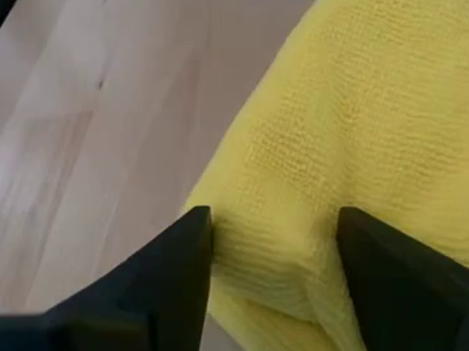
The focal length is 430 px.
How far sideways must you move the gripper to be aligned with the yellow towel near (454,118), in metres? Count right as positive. +0.05
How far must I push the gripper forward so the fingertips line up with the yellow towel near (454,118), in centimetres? 2
